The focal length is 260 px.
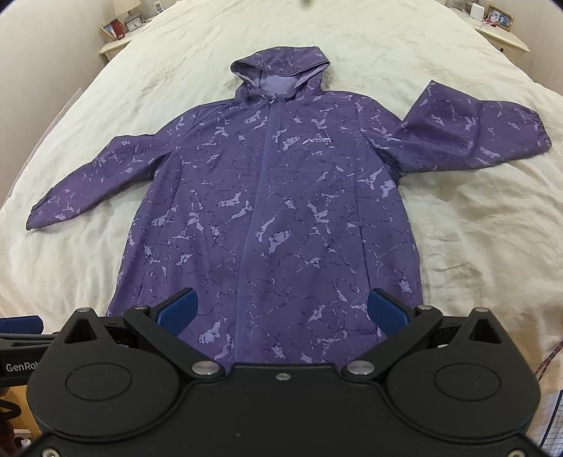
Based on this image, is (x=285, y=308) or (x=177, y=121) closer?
(x=285, y=308)

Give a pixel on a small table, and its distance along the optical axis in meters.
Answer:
(116, 43), 1.195 meters

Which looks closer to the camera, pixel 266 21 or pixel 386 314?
pixel 386 314

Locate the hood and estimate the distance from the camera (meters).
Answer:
(279,70), 0.522 meters

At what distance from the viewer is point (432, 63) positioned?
0.531 metres

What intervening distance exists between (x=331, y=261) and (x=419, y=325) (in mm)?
242

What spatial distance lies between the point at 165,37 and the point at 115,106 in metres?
0.449

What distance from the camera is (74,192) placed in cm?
43.4

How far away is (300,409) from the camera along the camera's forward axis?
0.146 feet

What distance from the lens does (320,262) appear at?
31.7cm

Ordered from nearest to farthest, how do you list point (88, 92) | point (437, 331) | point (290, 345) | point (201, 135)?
point (437, 331), point (290, 345), point (201, 135), point (88, 92)

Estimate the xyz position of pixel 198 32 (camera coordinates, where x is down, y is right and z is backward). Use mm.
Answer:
(-747, -327, -737)

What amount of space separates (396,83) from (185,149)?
479 mm

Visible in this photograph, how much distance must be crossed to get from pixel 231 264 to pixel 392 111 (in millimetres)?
413

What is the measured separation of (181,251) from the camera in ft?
1.158

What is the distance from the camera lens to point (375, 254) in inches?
12.26

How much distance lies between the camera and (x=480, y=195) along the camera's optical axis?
1.050 ft

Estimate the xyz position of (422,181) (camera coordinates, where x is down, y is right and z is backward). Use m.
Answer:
(-0.077, 0.213, -0.365)

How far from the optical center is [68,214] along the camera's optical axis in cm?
41.2

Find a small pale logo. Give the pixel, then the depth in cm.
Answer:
(316,140), 41.6 cm
